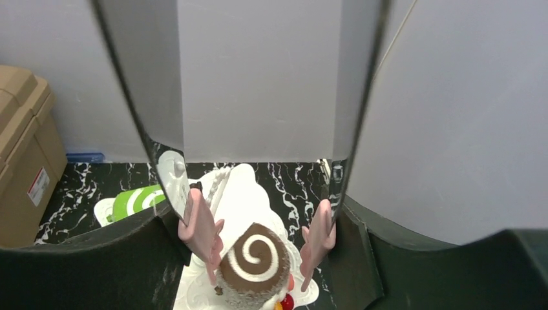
In terms of distance from the camera, does pixel x=366, y=192 exceed pixel x=143, y=219? True or false?
true
So how far away from us is pixel x=494, y=270 in this picture? Measure in cm.
4.0 centimetres
What depth would a depth sensor at the camera report for pixel x=260, y=129? Measure in cm.
60.1 centimetres
How far is pixel x=259, y=138 to pixel x=260, y=129? Measure in cm.
2.5 centimetres
